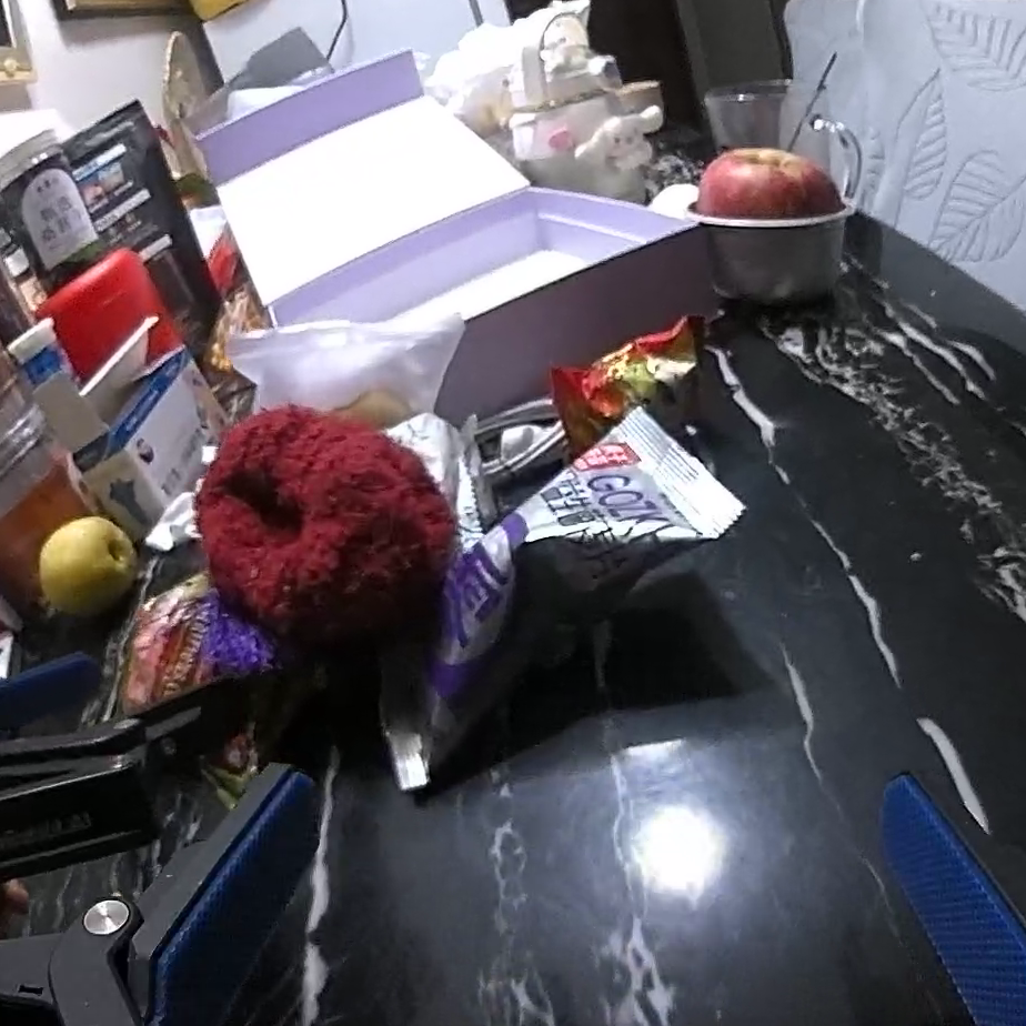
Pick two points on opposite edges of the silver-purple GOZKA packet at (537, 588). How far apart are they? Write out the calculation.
Real span ~ 12.3 cm
Opposite edges: (385, 719), (693, 456)
Apparent span = sqrt((693 - 385)**2 + (719 - 456)**2) = 405 px
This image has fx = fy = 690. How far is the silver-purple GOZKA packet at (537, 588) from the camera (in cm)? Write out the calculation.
Depth = focal length * real span / apparent span = 690 * 12.3 / 405 = 21.0 cm
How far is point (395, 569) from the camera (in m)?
0.178
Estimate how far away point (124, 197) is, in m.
0.408
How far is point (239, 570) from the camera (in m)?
0.188
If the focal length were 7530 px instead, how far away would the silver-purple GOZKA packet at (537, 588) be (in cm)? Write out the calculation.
Depth = focal length * real span / apparent span = 7530 * 12.3 / 405 = 228.7 cm
